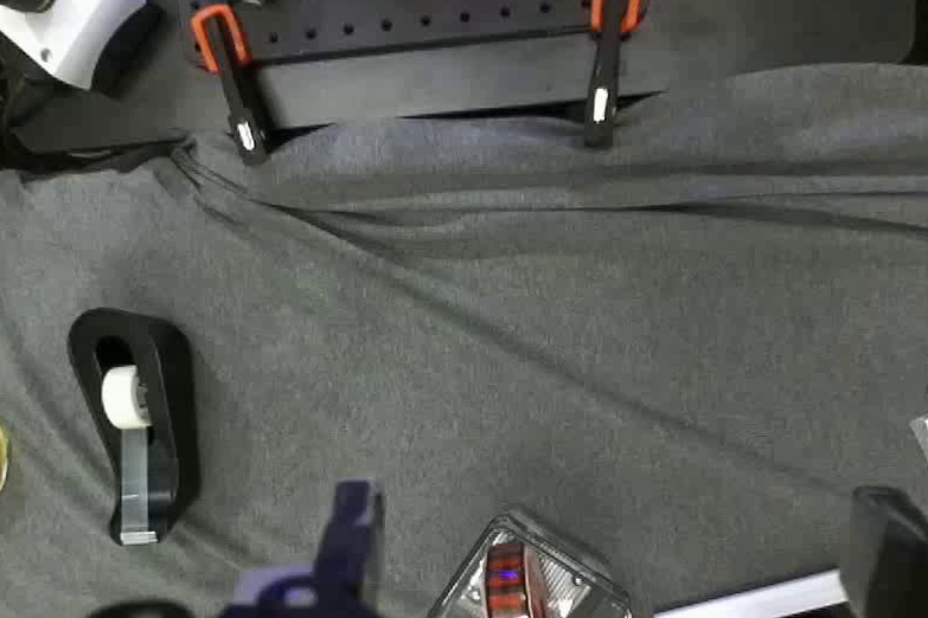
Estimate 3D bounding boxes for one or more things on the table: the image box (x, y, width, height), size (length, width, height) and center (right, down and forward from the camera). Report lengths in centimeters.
1. black tape dispenser: [68, 309, 131, 237], [15.5, 6.3, 6.9], [-22.0, 7.7, 60.3] cm

